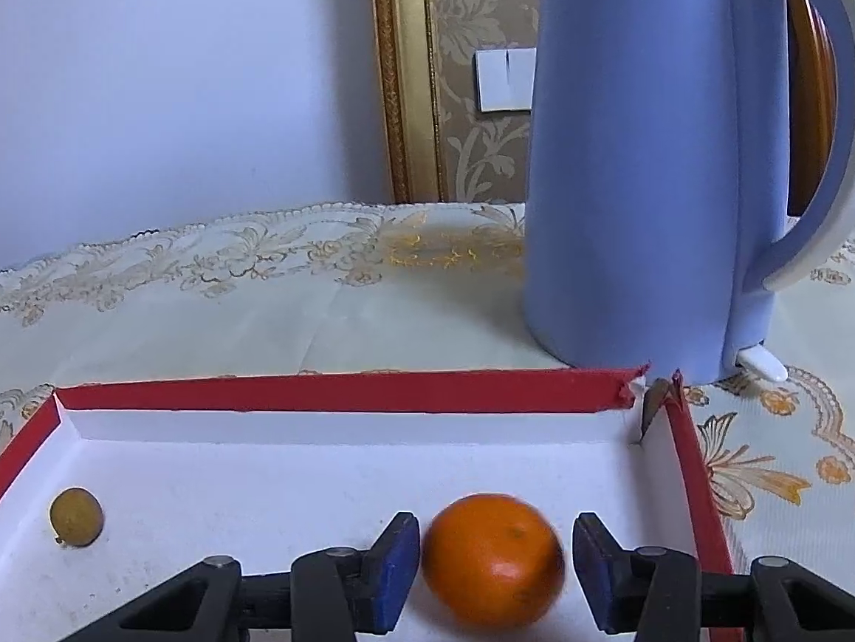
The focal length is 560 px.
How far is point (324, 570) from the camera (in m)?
0.09
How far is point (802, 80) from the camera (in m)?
0.62
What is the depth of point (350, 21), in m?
0.59
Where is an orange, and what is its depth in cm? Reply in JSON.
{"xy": [492, 559], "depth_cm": 12.3}
